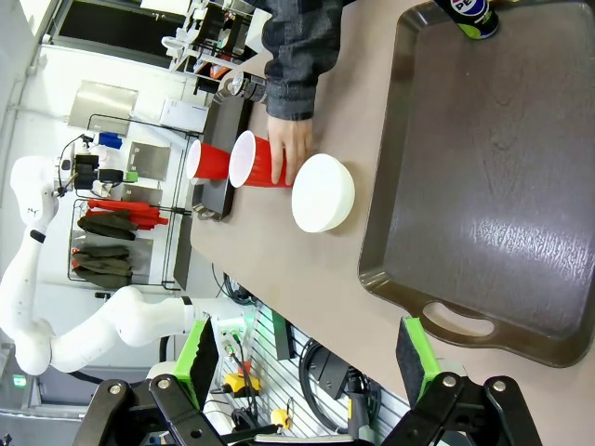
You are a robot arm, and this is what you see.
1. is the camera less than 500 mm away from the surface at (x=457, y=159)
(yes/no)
yes
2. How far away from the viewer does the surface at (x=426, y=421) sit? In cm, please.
The camera is 7.9 cm from the surface at (x=426, y=421).
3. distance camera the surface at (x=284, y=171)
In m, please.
It's 0.564 m away.
